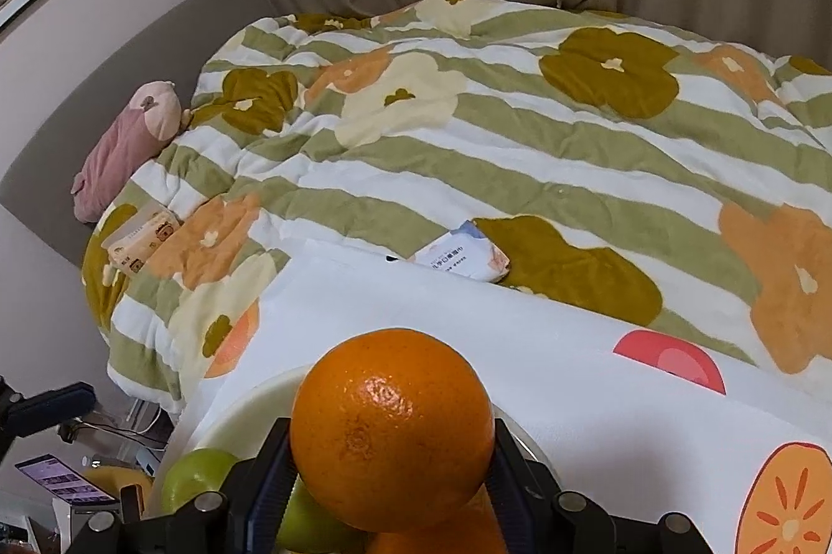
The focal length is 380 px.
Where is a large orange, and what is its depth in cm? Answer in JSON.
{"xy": [390, 416], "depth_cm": 8.8}
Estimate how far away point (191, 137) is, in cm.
70.8
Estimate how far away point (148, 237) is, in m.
0.622
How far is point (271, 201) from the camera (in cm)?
63.3
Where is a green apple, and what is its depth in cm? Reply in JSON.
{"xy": [200, 472], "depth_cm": 14.3}
